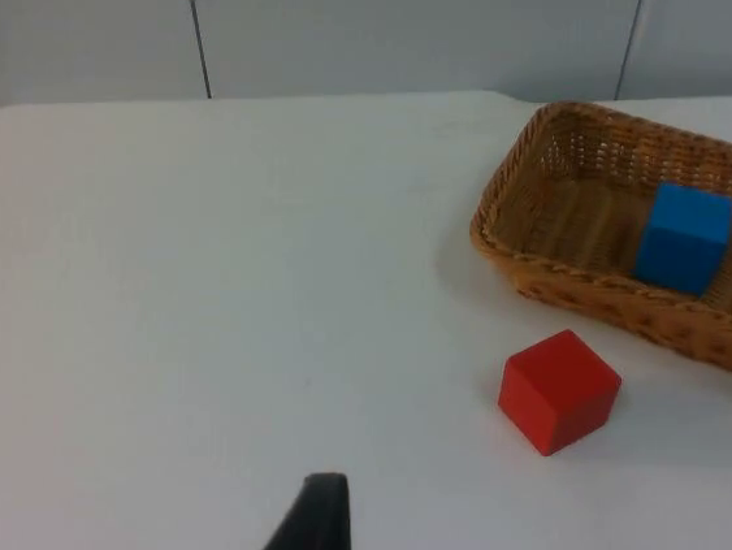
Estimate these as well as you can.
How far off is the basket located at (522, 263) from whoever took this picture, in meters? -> Somewhere near 0.527 m.
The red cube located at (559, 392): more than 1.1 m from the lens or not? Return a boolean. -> false
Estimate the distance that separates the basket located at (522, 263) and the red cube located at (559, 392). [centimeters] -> Straight line: 10.1 cm.
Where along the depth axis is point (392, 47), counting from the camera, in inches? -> The camera is 29.6 in from point (392, 47).
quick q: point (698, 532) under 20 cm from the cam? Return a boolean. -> false
